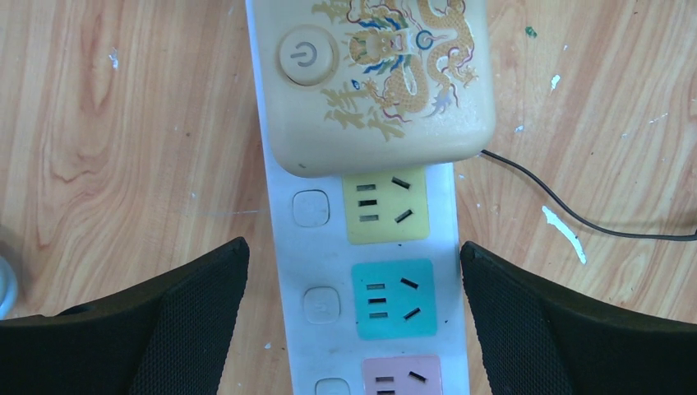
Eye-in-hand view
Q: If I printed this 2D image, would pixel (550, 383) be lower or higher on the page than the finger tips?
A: In the 2D image, pixel (550, 383) appears lower than the finger tips.
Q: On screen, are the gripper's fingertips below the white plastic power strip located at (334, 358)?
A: No.
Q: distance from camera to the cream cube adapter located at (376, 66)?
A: Estimated at 8.3 centimeters.
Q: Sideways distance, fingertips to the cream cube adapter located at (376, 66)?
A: Just about 0.6 centimeters right.
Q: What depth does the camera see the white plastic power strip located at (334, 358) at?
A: Around 15.3 centimeters.
